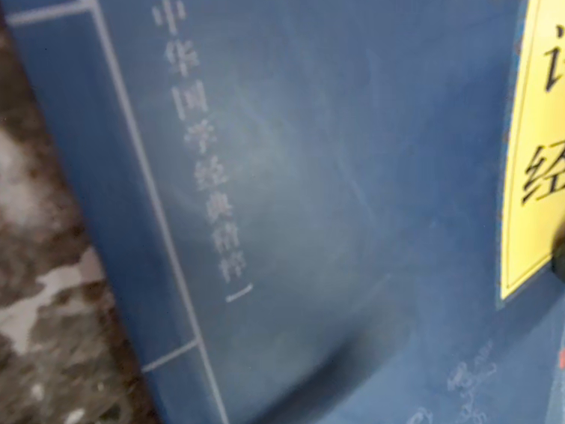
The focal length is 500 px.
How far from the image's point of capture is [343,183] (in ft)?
0.286

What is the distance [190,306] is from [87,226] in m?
0.020

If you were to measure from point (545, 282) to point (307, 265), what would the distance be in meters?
0.087

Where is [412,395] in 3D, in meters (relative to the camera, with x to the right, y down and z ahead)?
(0.032, 0.042, 0.123)

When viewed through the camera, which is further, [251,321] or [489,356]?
[489,356]

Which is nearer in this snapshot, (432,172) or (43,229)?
(43,229)

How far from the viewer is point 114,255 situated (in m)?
0.076

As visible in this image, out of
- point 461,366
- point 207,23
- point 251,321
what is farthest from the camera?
point 461,366

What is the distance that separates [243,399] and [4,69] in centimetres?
6.3

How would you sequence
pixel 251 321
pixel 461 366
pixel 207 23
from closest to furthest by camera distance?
pixel 207 23, pixel 251 321, pixel 461 366

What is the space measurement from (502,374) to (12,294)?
12.7 cm

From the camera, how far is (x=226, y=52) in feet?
0.227

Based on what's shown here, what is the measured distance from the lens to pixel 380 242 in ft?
0.319

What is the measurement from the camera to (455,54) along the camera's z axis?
86mm

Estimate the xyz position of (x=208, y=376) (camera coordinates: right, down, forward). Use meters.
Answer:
(-0.012, 0.026, 0.090)

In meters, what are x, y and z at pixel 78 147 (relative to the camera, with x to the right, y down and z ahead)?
(-0.026, -0.008, 0.068)

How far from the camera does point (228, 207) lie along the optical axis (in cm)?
7.9

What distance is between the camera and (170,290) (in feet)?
0.264

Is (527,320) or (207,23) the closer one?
(207,23)

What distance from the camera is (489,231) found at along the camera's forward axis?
0.378 ft

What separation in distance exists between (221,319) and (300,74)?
0.040 meters

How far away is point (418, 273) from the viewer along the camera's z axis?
107 millimetres
